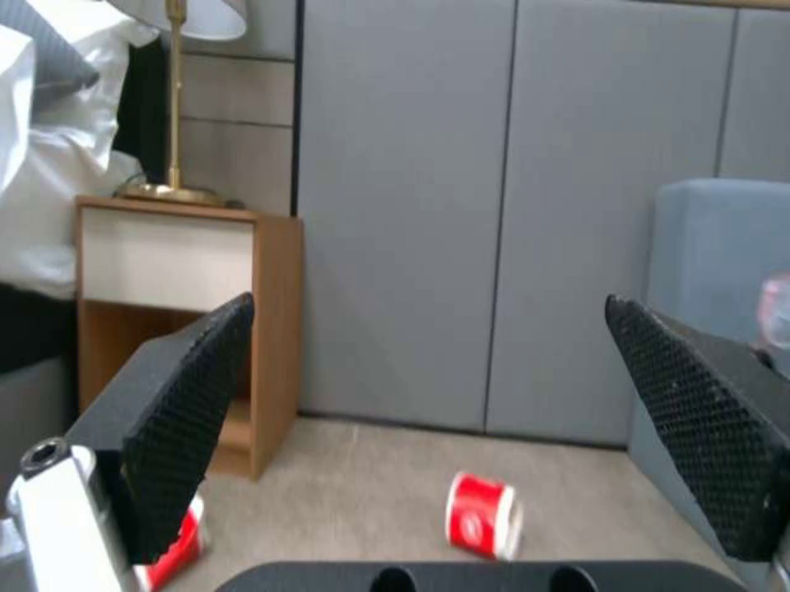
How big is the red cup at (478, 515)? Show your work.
Physical span ≈ 13.2 cm
Endpoints: (446, 506), (521, 527)
Span in pixels = √((521 − 446)² + (527 − 506)²) = 78 px
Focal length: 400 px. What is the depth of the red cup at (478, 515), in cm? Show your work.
Distance = focal length × physical span / span in pixels = 400 × 13.2 / 78 = 67.7 cm
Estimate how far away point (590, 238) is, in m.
1.037
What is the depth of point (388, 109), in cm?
103.9
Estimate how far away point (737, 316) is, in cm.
86.2
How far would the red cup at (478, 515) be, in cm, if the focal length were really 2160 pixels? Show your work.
Distance = focal length × physical span / span in pixels = 2160 × 13.2 / 78 = 365.5 cm
